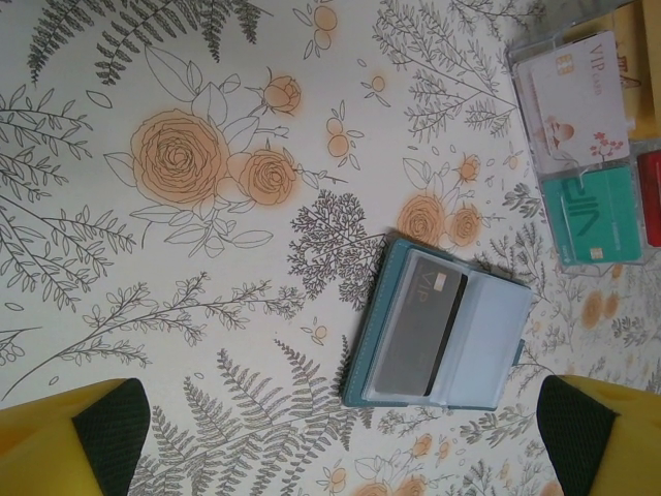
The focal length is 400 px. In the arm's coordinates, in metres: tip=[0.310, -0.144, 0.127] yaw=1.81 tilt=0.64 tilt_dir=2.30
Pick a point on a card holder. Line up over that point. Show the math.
Card holder: at (439, 326)
Going straight down, the gripper lands at: (205, 291)
Gap right in the picture ≈ 0.145 m
Gap up in the picture ≈ -0.045 m
Picture right, in the arm's axes = (cos(yaw), sin(yaw)) = (cos(1.81), sin(1.81)) = (-0.237, 0.972)
Picture up, in the arm's axes = (-sin(yaw), cos(yaw)) = (-0.972, -0.237)
Move = gap right · picture right + gap up · picture up = 0.145 · (-0.237, 0.972) + (-0.045) · (-0.972, -0.237) = (0.009, 0.152) m
Target = tip + move = (0.310, -0.144) + (0.009, 0.152) = (0.319, 0.008) m
Length of the move = √(0.009² + 0.152²) = 0.152 m
Lined up before moving (within 0.02 m)? 0.152 ≥ 0.02, so no
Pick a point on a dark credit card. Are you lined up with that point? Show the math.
Dark credit card: at (418, 329)
Going straight down, the gripper lands at: (205, 291)
Gap right in the picture ≈ 0.126 m
Gap up in the picture ≈ -0.042 m
Picture right, in the arm's axes = (cos(yaw), sin(yaw)) = (cos(1.81), sin(1.81)) = (-0.237, 0.972)
Picture up, in the arm's axes = (-sin(yaw), cos(yaw)) = (-0.972, -0.237)
Move = gap right · picture right + gap up · picture up = 0.126 · (-0.237, 0.972) + (-0.042) · (-0.972, -0.237) = (0.011, 0.132) m
Target = tip + move = (0.310, -0.144) + (0.011, 0.132) = (0.321, -0.012) m
Length of the move = √(0.011² + 0.132²) = 0.132 m
Lined up (within 0.02 m)? 0.132 ≥ 0.02, so no
